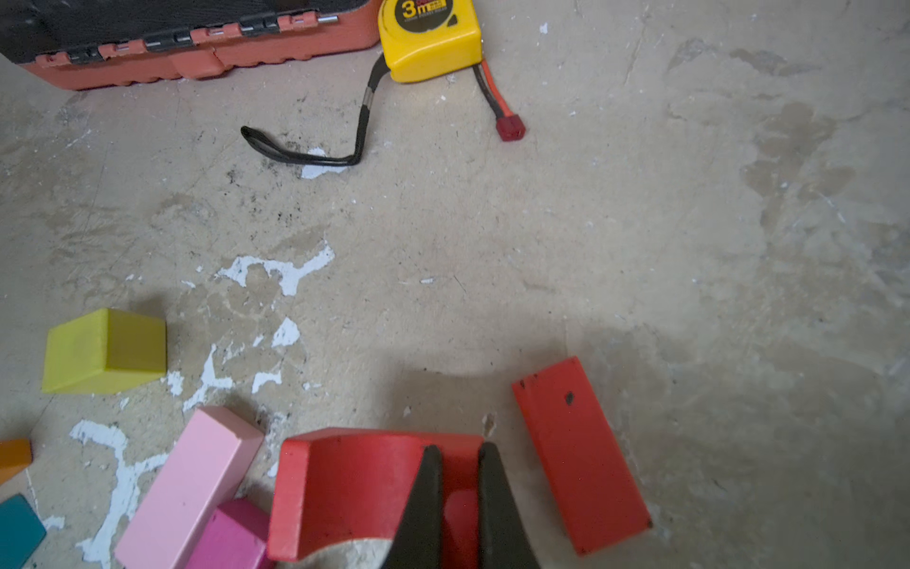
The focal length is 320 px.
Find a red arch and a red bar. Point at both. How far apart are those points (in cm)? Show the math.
Red arch: at (354, 487), depth ≈ 10.2 cm
Red bar: at (581, 454), depth ≈ 12.2 cm
Gap across the image ≈ 8.0 cm
Depth gap = 12.2 − 10.2 = 2.0 cm
Total distance = √(gap across the image² + depth gap²) = √(8.0² + 2.0²) = 8.2 cm
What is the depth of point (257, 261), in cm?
18.2
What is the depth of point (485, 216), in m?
0.17
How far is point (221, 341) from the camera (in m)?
0.17
